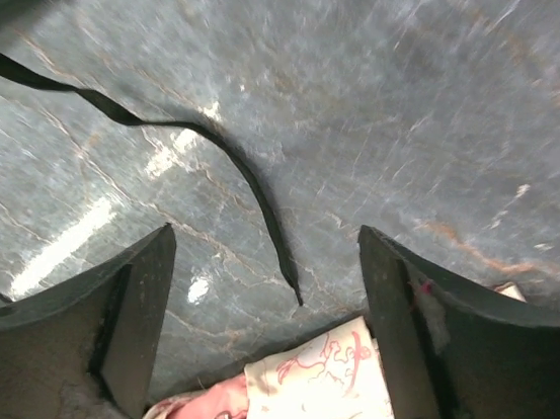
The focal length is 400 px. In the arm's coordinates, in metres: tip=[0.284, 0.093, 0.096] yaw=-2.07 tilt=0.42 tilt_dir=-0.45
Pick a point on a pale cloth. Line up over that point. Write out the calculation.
Pale cloth: at (327, 372)
Where the gripper would land: (270, 157)
Error right in the picture: about 0.037 m
Error up in the picture: about -0.136 m
Picture right, in the arm's axes = (cos(yaw), sin(yaw)) = (cos(-2.07), sin(-2.07)) = (-0.479, -0.878)
Picture up, in the arm's axes = (-sin(yaw), cos(yaw)) = (0.878, -0.479)
Move = error right * picture right + error up * picture up = 0.037 * (-0.479, -0.878) + (-0.136) * (0.878, -0.479) = (-0.137, 0.033) m
Target = tip + move = (0.284, 0.093) + (-0.137, 0.033) = (0.147, 0.126) m
Distance to move = sqrt((-0.137)^2 + 0.033^2) = 0.141 m
Lined up already (within 0.02 m)? 0.141 >= 0.02, so no
